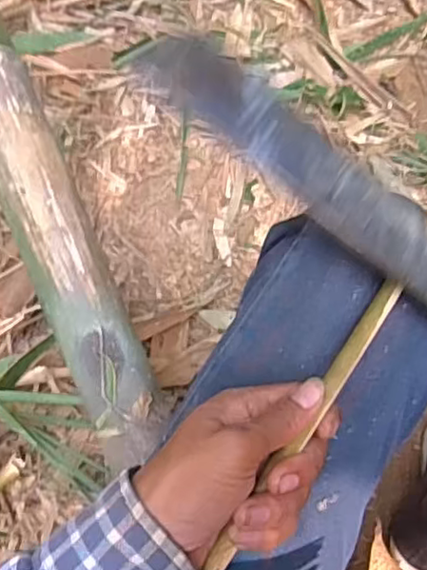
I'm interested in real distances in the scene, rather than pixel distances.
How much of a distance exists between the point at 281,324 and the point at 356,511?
0.131 meters

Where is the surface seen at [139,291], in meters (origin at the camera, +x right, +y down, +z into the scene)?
(-0.118, 0.016, 1.034)

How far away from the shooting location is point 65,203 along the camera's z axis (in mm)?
616

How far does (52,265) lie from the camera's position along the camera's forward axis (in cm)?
59.3

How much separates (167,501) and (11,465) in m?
0.407

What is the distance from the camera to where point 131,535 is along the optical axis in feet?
0.880

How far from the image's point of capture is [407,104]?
140.3 centimetres

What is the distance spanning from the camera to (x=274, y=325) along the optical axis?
36.3cm

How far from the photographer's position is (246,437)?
11.00 inches

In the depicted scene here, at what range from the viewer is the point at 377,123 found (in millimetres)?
1377

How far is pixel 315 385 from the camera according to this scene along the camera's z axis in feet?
1.023

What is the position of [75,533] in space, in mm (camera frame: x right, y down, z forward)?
(-63, 114, 278)

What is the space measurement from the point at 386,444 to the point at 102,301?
32.0 centimetres

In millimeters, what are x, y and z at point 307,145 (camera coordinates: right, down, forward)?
(44, -63, 303)

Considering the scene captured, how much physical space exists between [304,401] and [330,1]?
156.5 centimetres

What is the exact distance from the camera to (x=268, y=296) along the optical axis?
0.373 meters

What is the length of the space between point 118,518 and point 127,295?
0.755 meters
